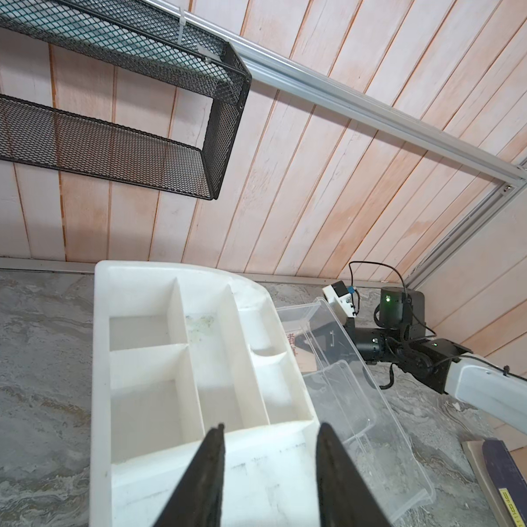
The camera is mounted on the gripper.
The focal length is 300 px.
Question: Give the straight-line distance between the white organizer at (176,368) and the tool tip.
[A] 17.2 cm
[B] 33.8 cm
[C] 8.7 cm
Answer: A

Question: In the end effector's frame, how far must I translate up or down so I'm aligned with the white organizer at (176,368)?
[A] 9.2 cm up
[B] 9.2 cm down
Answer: B

